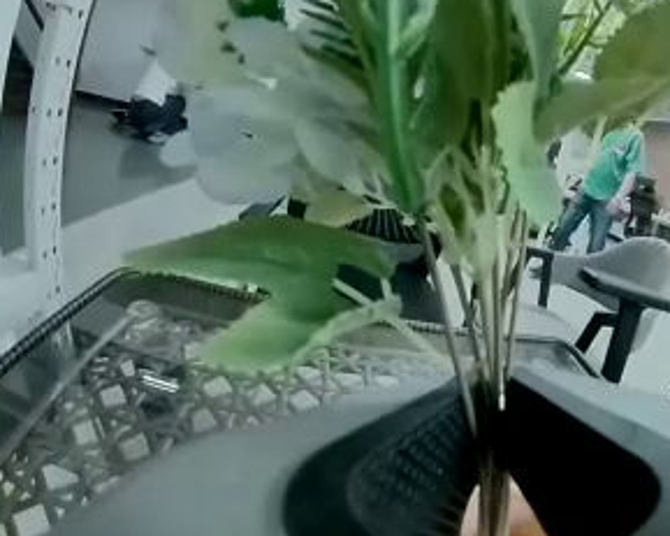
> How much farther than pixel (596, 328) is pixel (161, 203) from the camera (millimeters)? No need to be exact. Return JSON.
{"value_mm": 1281}
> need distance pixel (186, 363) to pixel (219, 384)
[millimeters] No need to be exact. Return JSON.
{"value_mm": 41}
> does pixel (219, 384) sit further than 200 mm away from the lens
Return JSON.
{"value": true}
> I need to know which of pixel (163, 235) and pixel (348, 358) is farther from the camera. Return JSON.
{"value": "pixel (163, 235)"}
